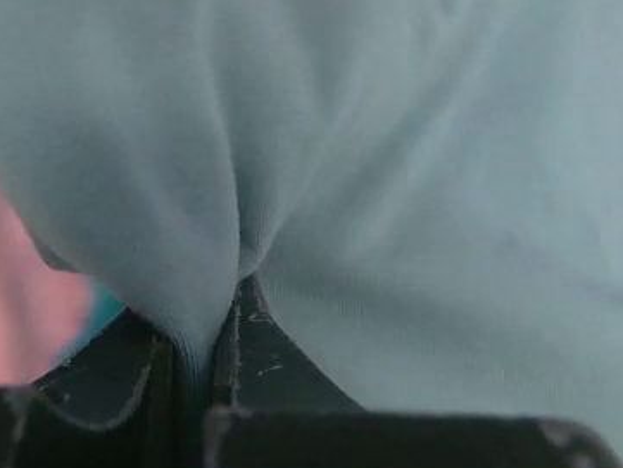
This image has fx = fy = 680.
### How far from the camera would you say the grey-blue tee @ [415, 87] is?
Options: 11 cm | 21 cm | 6 cm
21 cm

### How far from the camera would you say the spot at [125, 107] is?
Options: 15 cm | 25 cm | 42 cm
15 cm

### How far from the camera would you say the spot at [261, 303] is?
Options: 6 cm | 25 cm | 12 cm
12 cm

### How far from the camera would you say the spot at [280, 164] is?
Options: 8 cm | 18 cm
18 cm

### How far from the camera would you say the spot at [492, 37] is?
Options: 3 cm | 11 cm | 6 cm | 23 cm
23 cm

